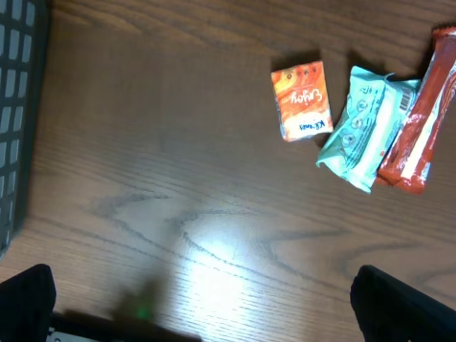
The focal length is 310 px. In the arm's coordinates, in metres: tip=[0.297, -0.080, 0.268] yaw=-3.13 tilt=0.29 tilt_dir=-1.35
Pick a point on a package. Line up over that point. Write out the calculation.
Package: pixel (381, 98)
Where the gripper would land: (216, 160)
Gap right in the picture ≈ 0.172 m
Gap up in the picture ≈ 0.072 m
Picture right, in the arm's axes = (cos(yaw), sin(yaw)) = (cos(-3.13), sin(-3.13)) = (-1.000, -0.012)
Picture up, in the arm's axes = (-sin(yaw), cos(yaw)) = (0.012, -1.000)
Move = gap right * picture right + gap up * picture up = 0.172 * (-1.000, -0.012) + 0.072 * (0.012, -1.000) = (-0.171, -0.074) m
New position = tip + move = (0.297, -0.080) + (-0.171, -0.074) = (0.126, -0.154) m
Distance to move = sqrt((-0.171)^2 + (-0.074)^2) = 0.186 m
Lined up before moving (within 0.02 m)? 0.186 >= 0.02, so no
